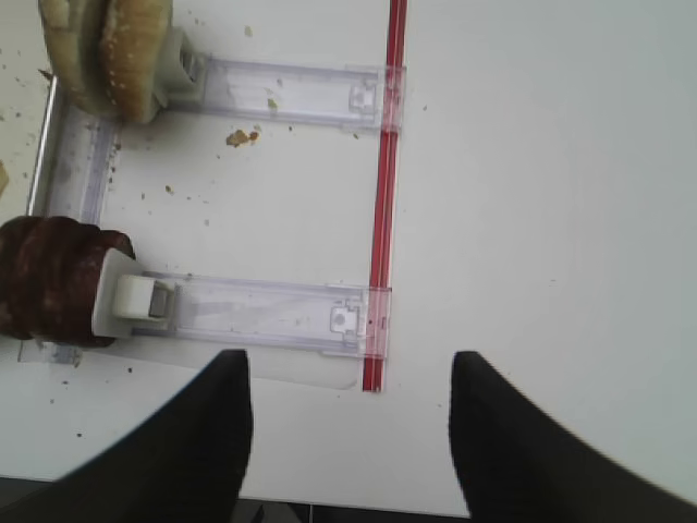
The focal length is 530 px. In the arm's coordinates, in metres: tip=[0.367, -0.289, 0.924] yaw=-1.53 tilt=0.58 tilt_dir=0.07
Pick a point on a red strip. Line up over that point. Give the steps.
Red strip: pixel (374, 365)
Where the gripper would land: (352, 369)
Gap right in the image ~ 0.012 m
Gap up in the image ~ 0.002 m
Image right, in the arm's axes = (cos(yaw), sin(yaw)) = (cos(-1.53), sin(-1.53)) = (0.041, -0.999)
Image up, in the arm's axes = (-sin(yaw), cos(yaw)) = (0.999, 0.041)
Move = gap right * image right + gap up * image up = 0.012 * (0.041, -0.999) + 0.002 * (0.999, 0.041) = (0.002, -0.012) m
New position = tip + move = (0.367, -0.289) + (0.002, -0.012) = (0.369, -0.301) m
Distance to move = sqrt(0.002**2 + (-0.012)**2) = 0.012 m
Lined up before moving (within 0.02 m)? 0.012 < 0.02, so yes
